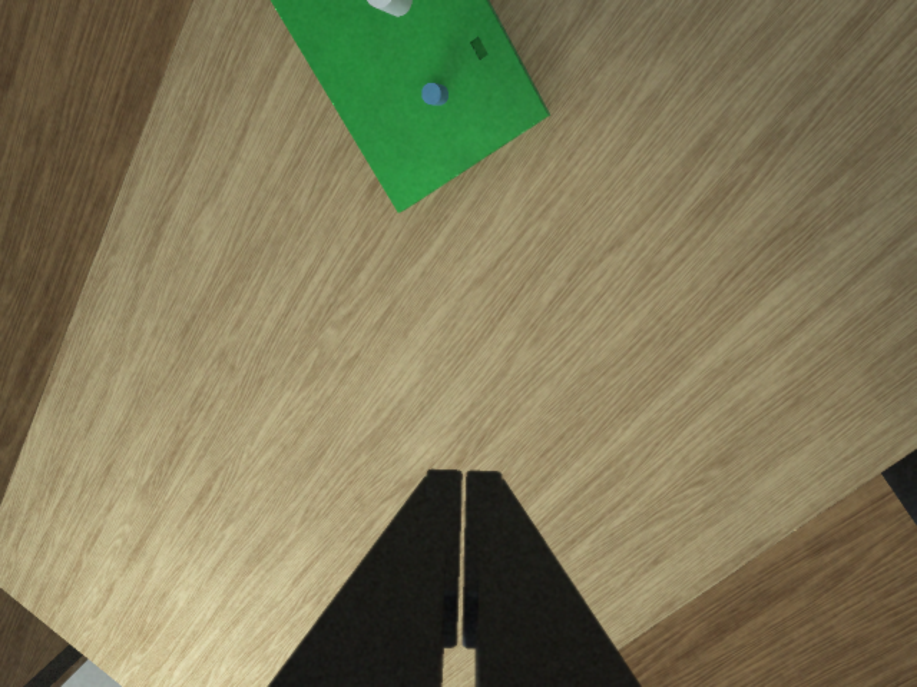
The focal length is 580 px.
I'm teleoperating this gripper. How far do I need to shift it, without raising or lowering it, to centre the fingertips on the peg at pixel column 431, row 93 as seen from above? 15 cm
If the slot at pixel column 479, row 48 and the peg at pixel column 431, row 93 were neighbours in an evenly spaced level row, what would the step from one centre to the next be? 4 cm
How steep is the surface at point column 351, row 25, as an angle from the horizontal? 0°
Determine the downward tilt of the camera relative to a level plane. 64°
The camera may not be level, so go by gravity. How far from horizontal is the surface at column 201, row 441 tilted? 0°
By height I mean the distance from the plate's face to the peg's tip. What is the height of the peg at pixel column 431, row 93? 2 cm
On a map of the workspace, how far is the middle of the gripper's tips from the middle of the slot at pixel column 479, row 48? 15 cm
